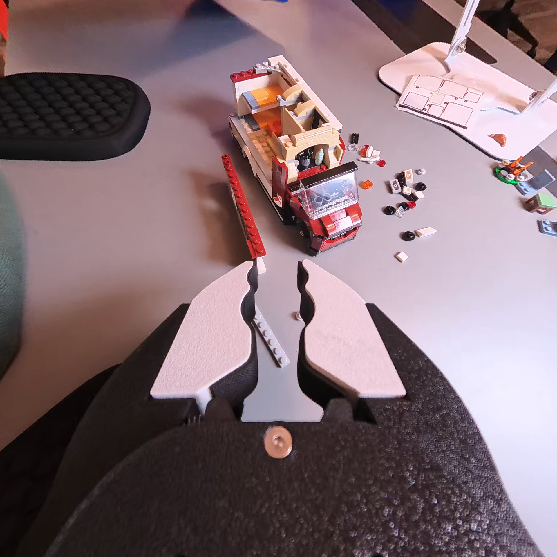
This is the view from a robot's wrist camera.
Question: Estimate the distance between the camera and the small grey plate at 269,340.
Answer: 188mm

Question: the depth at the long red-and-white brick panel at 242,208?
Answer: 197mm

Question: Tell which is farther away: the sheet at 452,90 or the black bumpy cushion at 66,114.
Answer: the sheet

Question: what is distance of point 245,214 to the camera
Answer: 195mm

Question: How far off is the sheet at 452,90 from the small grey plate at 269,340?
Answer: 406mm

